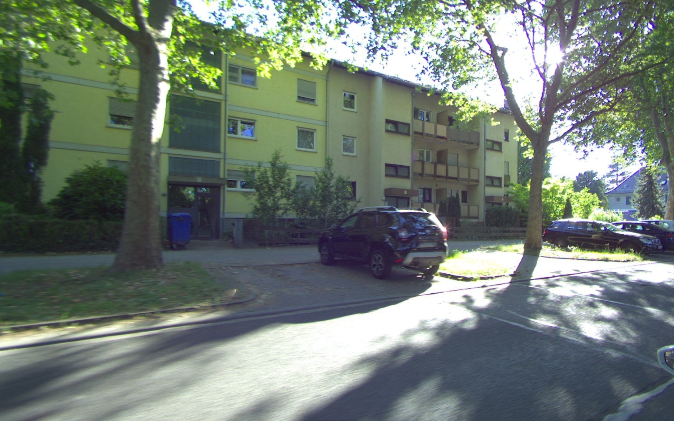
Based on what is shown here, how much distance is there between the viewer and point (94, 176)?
457 inches

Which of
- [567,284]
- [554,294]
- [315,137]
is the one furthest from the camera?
[315,137]

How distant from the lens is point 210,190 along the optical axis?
18.8 metres

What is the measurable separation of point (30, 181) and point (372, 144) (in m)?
16.9

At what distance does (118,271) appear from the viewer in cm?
702

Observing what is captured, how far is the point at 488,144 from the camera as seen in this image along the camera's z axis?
27157 mm

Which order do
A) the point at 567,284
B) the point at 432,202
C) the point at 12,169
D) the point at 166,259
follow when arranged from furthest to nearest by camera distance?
1. the point at 432,202
2. the point at 12,169
3. the point at 166,259
4. the point at 567,284

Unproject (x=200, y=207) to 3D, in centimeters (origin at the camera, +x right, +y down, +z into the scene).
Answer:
(-811, -32, 2020)

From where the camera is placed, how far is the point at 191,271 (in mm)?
7562

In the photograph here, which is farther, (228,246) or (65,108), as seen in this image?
(65,108)

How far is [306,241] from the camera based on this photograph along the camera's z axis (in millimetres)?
15976

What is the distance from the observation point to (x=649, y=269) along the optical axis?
10.0m

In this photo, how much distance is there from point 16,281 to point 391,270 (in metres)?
7.81

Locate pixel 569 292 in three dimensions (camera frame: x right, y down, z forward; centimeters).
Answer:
(454, 150, 682)

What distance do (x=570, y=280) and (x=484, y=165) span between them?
20358 millimetres

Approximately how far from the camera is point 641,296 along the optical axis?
6.52 meters

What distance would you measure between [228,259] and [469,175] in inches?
848

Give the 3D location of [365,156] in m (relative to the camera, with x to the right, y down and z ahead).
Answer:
(1.73, -3.59, 22.83)

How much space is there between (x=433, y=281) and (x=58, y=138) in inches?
641

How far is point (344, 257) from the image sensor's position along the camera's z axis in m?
11.2

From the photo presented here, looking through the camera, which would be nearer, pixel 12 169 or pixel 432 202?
pixel 12 169

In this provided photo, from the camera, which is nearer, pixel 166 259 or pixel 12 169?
pixel 166 259

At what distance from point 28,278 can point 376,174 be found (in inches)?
703
